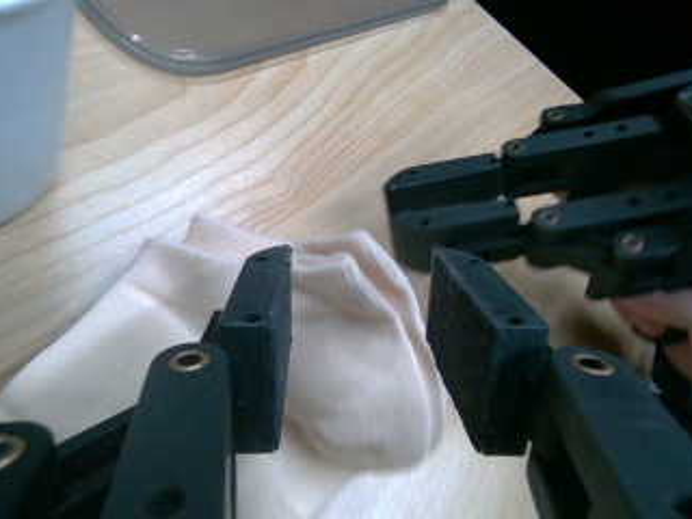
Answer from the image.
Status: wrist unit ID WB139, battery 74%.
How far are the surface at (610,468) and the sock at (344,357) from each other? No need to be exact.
About 7cm.
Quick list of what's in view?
Pale pink socks, a white container, a grey-rimmed clear lid or tray, a second black gripper and part of a hand on a wood-grain table, plus this gripper's jaws.
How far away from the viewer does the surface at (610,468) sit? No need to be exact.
About 5cm.
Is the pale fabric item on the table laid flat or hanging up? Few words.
Lying flat on the table
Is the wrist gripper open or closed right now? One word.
Open
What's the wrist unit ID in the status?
The wrist unit ID is WB139.
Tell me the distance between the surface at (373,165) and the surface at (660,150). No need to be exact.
About 12cm.
